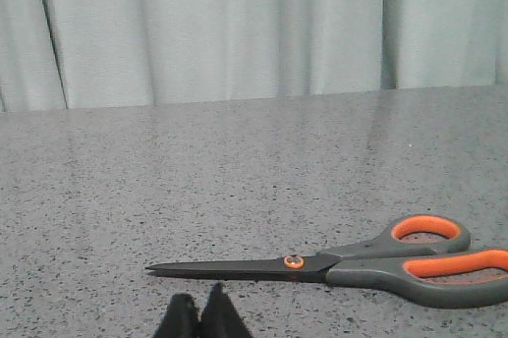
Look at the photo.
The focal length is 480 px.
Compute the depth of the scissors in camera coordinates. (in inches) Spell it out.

ten inches

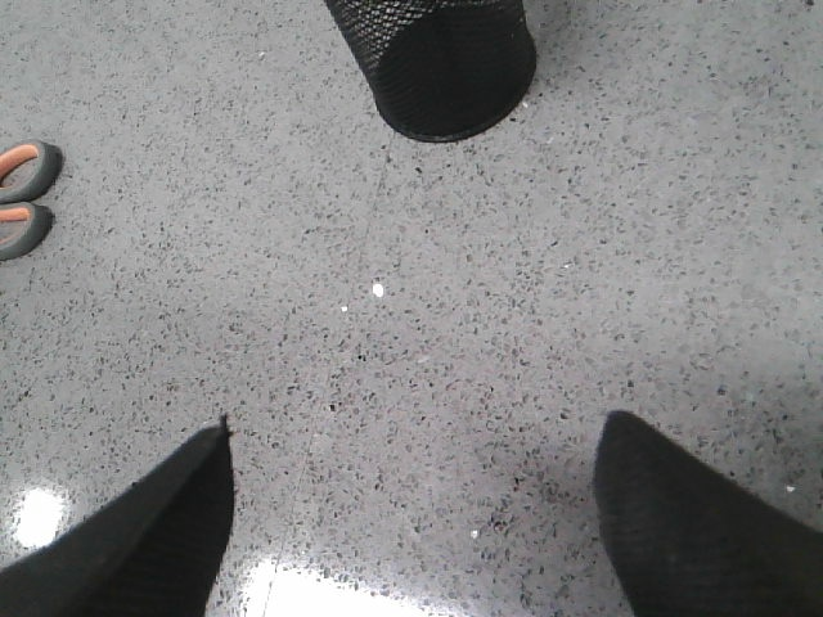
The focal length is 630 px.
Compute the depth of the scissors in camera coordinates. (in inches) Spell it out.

fourteen inches

